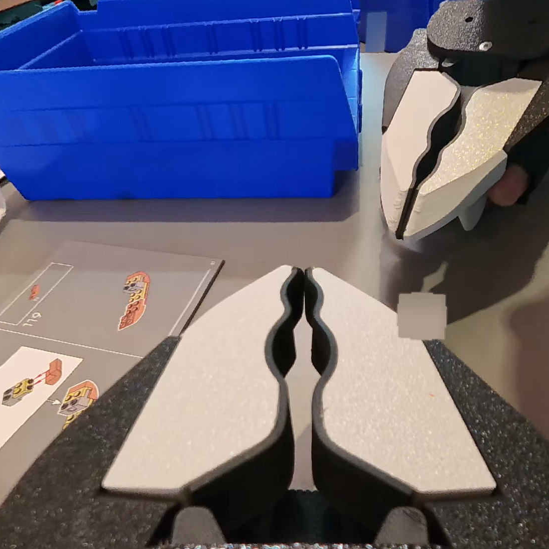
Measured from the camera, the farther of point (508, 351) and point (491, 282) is point (491, 282).
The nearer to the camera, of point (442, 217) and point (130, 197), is point (442, 217).
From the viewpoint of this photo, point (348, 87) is 13.7 inches away.
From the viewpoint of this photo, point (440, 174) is 7.2 inches away.
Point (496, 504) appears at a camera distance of 2.2 inches.
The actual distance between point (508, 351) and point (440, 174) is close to 3.9 inches.
